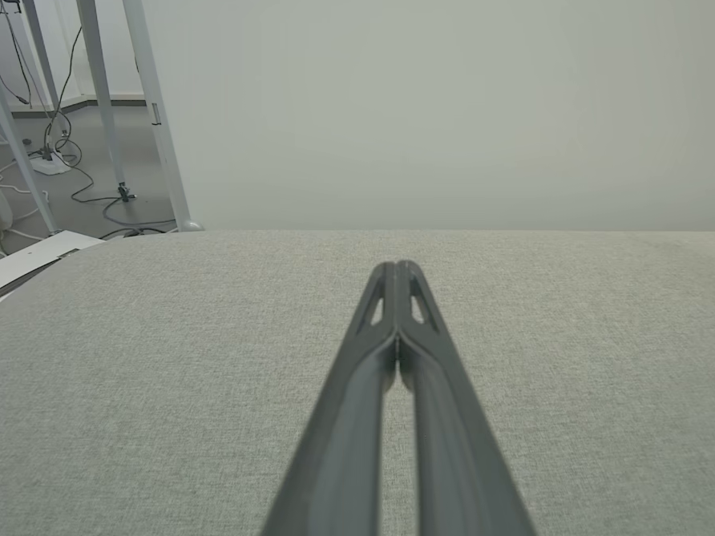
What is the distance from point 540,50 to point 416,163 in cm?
23.1

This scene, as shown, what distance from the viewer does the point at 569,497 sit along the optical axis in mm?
193

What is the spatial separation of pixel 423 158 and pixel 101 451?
1.730 ft

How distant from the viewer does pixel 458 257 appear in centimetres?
37.9

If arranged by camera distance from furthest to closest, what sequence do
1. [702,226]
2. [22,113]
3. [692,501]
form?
[22,113] → [702,226] → [692,501]

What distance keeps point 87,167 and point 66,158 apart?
0.123 metres

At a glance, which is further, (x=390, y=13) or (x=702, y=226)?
(x=702, y=226)

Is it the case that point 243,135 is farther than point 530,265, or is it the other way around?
point 243,135

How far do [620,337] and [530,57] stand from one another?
416 mm

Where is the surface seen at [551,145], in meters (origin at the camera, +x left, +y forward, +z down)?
(-0.297, 0.574, -0.188)

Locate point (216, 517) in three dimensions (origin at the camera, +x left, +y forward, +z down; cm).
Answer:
(6.6, 19.2, 11.8)

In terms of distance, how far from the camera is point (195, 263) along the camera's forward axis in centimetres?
37.8

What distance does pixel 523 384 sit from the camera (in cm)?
24.7

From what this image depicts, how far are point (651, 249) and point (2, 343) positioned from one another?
0.596 metres

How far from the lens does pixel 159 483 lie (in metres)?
0.206

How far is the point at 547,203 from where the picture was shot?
0.628 metres

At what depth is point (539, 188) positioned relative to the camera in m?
0.614

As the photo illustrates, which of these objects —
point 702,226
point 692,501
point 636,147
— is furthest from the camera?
point 702,226

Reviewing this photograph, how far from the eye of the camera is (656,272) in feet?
1.162

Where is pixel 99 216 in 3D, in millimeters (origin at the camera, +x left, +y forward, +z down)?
(780, 1214, -157)

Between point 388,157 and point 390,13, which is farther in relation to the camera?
point 388,157

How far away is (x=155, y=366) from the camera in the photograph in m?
0.270

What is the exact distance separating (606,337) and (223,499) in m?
0.269
